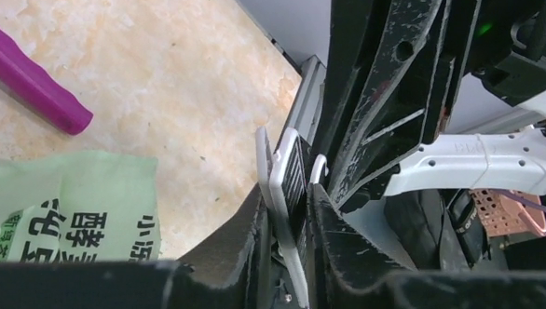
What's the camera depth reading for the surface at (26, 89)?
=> 12.6 inches
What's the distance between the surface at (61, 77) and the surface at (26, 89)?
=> 2.1 inches
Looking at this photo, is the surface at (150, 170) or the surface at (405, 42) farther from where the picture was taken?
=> the surface at (150, 170)
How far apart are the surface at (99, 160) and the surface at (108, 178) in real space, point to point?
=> 0.7 inches
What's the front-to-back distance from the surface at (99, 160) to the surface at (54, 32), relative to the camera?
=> 3.5 inches
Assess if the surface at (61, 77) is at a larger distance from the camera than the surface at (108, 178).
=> yep
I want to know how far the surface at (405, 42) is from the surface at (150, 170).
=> 7.8 inches
